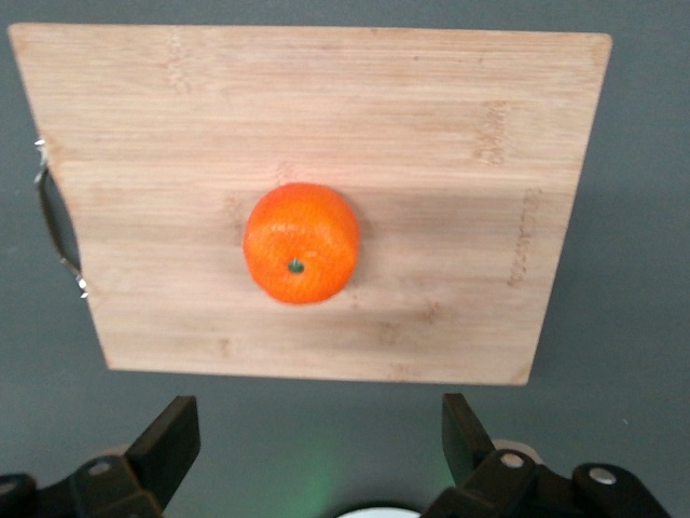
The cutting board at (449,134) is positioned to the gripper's right.
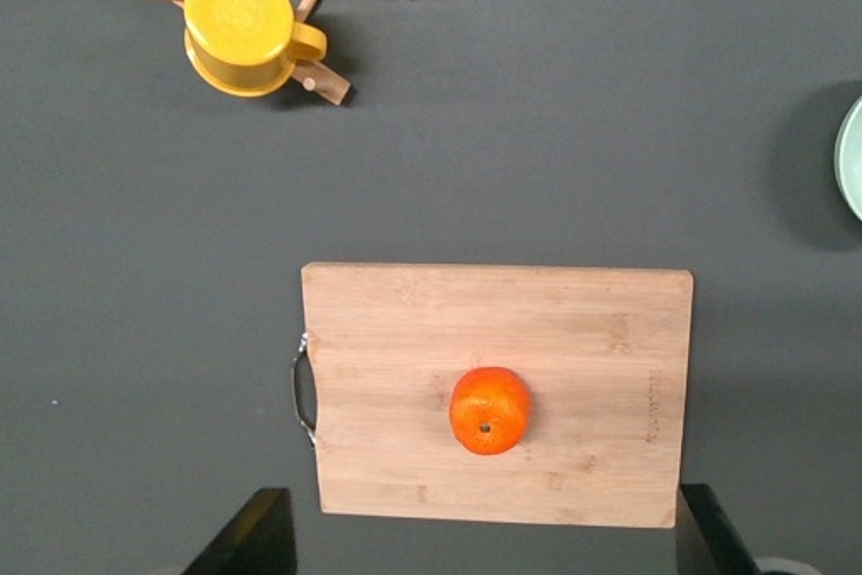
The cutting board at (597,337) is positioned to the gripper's right.
